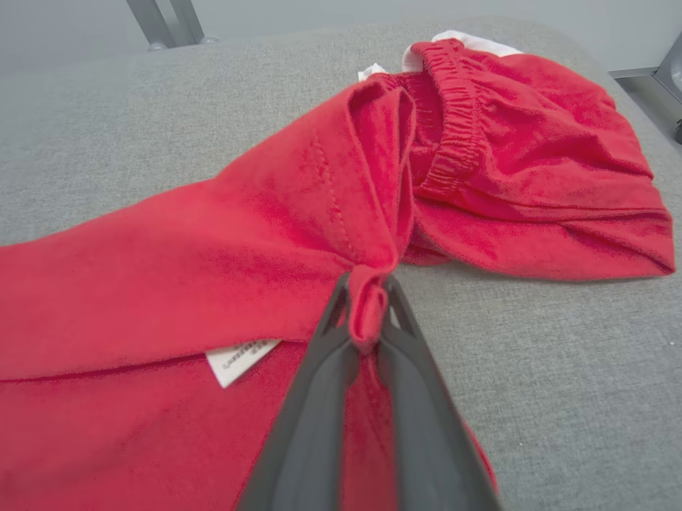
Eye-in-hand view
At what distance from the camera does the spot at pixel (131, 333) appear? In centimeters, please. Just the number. 14.9
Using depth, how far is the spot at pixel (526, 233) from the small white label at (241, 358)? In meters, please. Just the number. 0.144
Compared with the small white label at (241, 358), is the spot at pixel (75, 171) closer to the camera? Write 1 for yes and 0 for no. 0
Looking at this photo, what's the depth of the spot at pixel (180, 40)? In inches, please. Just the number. 22.9
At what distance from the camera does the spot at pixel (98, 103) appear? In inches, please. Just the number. 10.8
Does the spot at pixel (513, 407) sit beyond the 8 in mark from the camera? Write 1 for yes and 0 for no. 0
